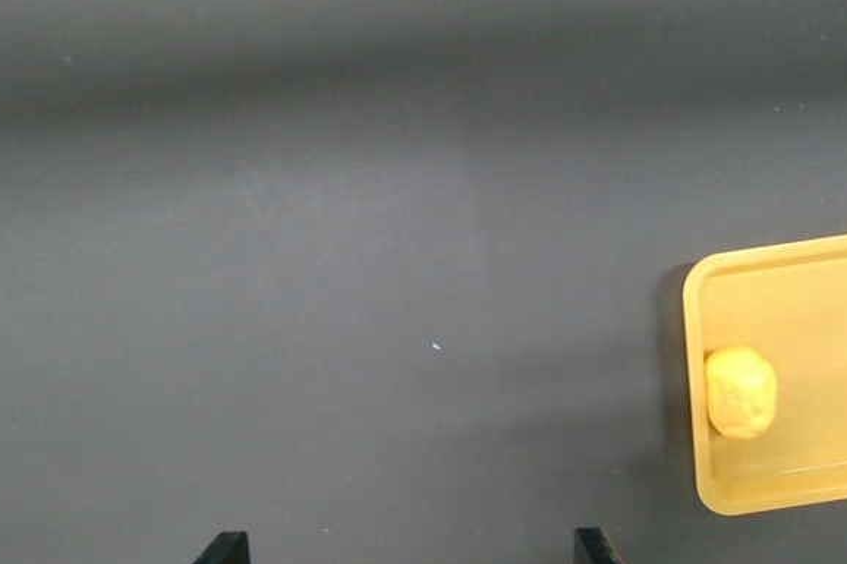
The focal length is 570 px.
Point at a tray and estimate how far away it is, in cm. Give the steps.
Position in the image: (824, 306)
Endpoints: (797, 242), (814, 501)
Size in pixels = √((814 − 797)² + (501 − 242)²) = 260 px
Physical size ≈ 25.7 cm
Depth = focal length × physical size / size in pixels = 570 × 25.7 / 260 = 56.3 cm
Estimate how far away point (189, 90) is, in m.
0.522
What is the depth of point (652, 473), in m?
0.588
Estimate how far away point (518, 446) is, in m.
0.581
